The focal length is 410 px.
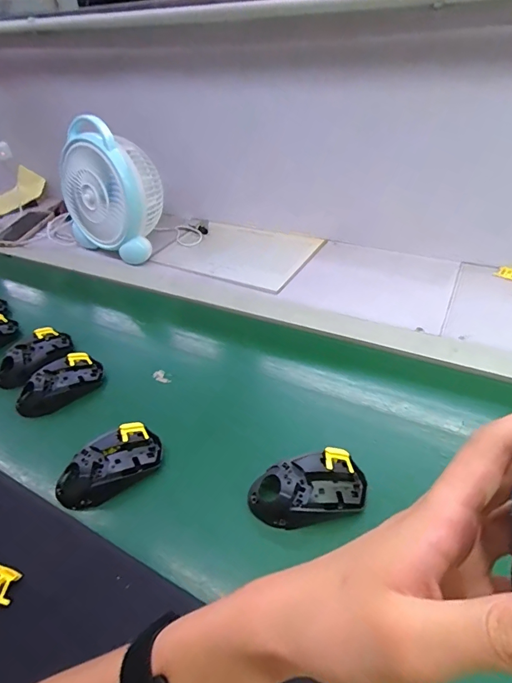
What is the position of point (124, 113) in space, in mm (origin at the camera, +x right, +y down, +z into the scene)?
(-354, -613, 1100)

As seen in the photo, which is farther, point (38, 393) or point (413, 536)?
point (38, 393)

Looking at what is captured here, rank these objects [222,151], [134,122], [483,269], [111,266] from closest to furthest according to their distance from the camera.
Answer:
[483,269], [111,266], [134,122], [222,151]

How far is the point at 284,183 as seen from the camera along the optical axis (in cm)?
127.4

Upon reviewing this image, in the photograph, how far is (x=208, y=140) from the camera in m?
1.23

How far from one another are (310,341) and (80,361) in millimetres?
335

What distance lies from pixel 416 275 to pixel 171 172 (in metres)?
0.82

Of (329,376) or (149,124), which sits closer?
(329,376)

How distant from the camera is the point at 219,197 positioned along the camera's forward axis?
4.461 feet

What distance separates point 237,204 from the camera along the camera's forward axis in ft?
4.53

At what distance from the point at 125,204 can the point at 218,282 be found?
22.8 centimetres

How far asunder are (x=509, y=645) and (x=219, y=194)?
137.2 cm

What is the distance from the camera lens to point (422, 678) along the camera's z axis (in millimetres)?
139

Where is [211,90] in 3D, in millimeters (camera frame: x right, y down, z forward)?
(-119, -676, 1109)

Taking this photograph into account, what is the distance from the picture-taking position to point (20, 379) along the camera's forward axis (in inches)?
22.84

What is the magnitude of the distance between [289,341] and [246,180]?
0.86 meters

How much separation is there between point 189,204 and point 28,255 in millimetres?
587

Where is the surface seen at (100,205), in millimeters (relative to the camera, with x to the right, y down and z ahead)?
(-308, -270, 812)

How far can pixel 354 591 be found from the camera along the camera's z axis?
166 mm

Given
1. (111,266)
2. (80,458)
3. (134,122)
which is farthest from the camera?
(134,122)

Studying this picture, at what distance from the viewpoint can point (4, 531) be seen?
0.41 metres

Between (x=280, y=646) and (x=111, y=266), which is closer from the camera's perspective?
(x=280, y=646)

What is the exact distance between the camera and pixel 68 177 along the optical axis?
0.83 metres
